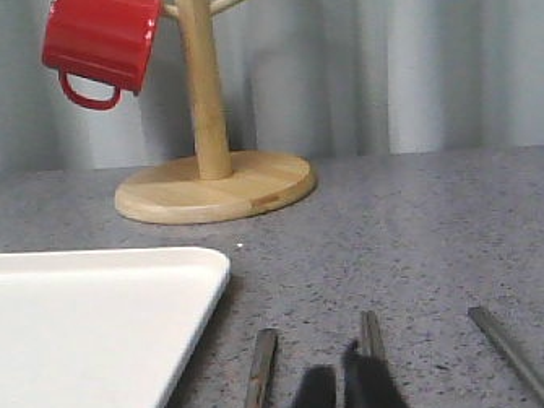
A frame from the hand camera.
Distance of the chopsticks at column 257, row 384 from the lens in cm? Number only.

34.2

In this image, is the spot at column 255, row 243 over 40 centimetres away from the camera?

Yes.

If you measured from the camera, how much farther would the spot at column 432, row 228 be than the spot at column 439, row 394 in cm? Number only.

17.5

